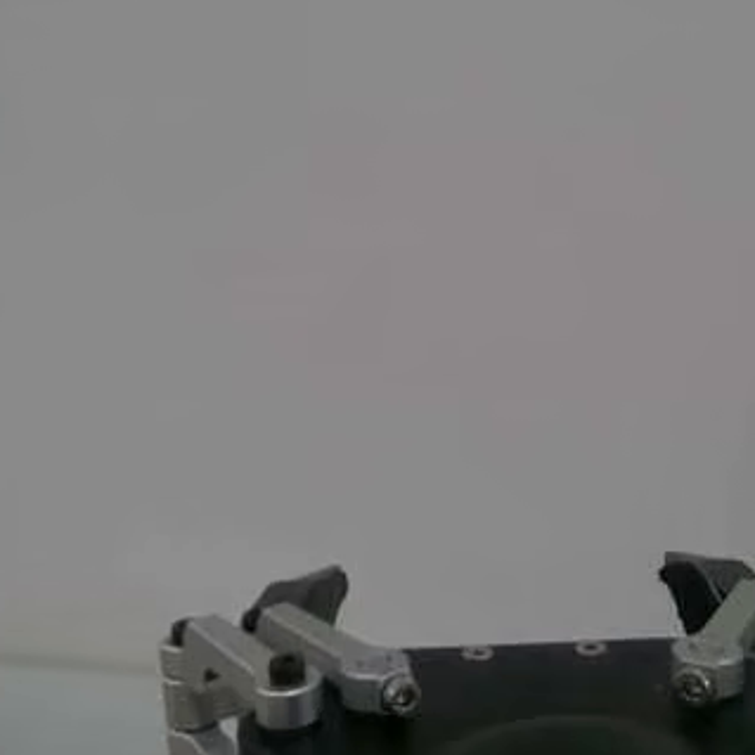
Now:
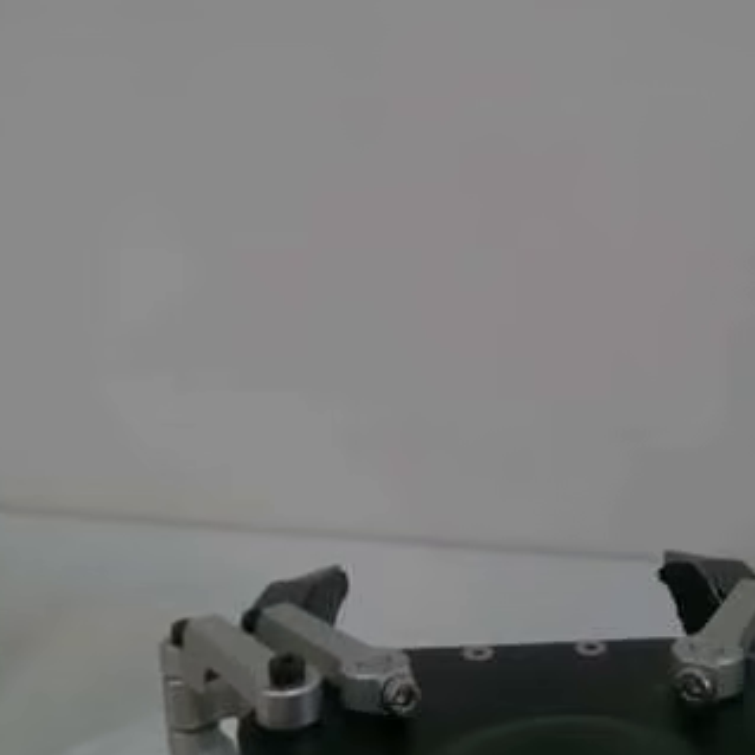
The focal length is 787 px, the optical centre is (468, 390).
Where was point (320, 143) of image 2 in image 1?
[329, 298]
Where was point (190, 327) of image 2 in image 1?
[200, 479]
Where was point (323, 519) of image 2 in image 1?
hidden
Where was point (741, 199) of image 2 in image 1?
[752, 348]
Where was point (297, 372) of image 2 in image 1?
[307, 522]
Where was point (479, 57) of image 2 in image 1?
[485, 215]
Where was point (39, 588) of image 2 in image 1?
out of view
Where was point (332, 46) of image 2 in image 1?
[341, 206]
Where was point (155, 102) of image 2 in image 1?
[167, 262]
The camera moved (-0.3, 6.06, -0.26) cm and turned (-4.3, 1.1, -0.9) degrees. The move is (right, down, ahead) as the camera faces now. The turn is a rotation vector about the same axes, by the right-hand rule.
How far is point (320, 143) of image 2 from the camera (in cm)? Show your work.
In image 1: (329, 298)
Lens distortion: small
Corrected for the turn = (329, 298) rotated by (4.3, -1.1, 0.9) degrees = (314, 235)
Disparity in y = 235 - 143 = 92 px
Pixels from centre = 235 - 390 = -155 px
Depth = (focal length * move down - pixels from centre * move ahead) / disparity = (787 * 6.06 - (-155) * (-0.26)) / 92 = (4769.22 - 40.3) / 92 = 4728.92 / 92 = 51.4 cm
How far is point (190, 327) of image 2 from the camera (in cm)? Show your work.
In image 1: (200, 479)
Lens distortion: small
Corrected for the turn = (200, 479) rotated by (4.3, -1.1, 0.9) degrees = (184, 416)
Disparity in y = 416 - 327 = 89 px
Pixels from centre = 416 - 390 = 26 px
Depth = (focal length * move down - pixels from centre * move ahead) / disparity = (787 * 6.06 - 26 * (-0.26)) / 89 = (4769.22 - (-6.76)) / 89 = 4775.98 / 89 = 53.7 cm
